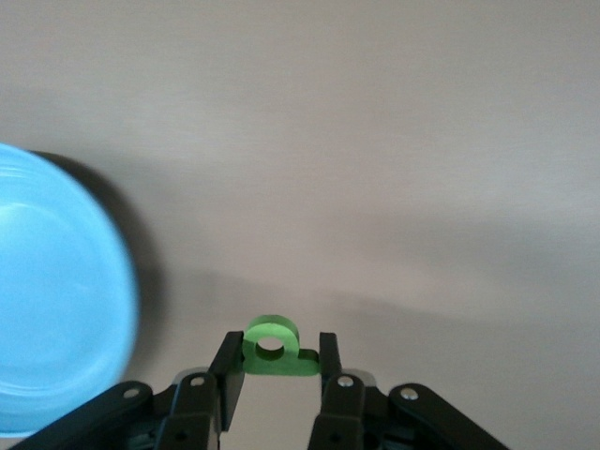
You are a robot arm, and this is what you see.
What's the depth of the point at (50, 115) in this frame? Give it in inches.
about 9.6 in

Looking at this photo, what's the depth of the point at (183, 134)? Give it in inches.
about 9.4 in

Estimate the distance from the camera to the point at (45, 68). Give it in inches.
about 9.5 in

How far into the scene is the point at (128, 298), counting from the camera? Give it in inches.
about 9.0 in

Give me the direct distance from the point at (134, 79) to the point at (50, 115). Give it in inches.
about 2.6 in

